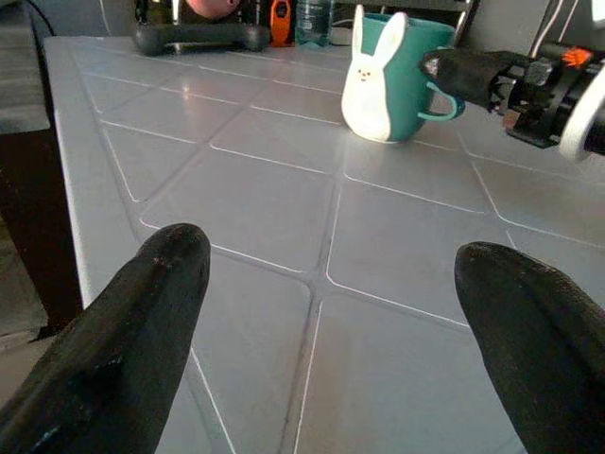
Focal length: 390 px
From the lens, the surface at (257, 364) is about 0.151 m away.
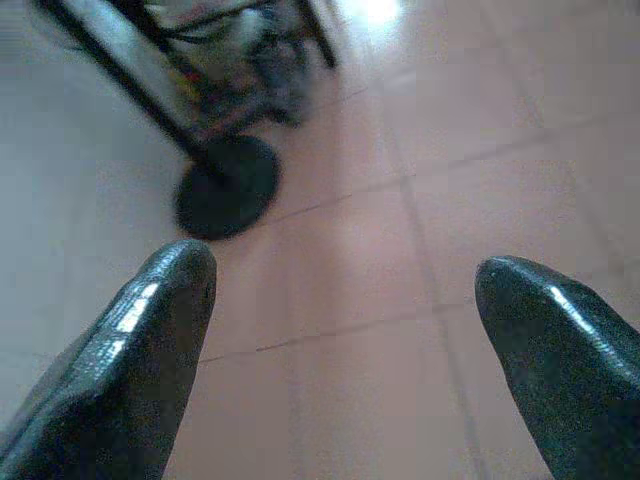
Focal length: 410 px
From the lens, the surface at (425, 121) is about 0.894 m away.
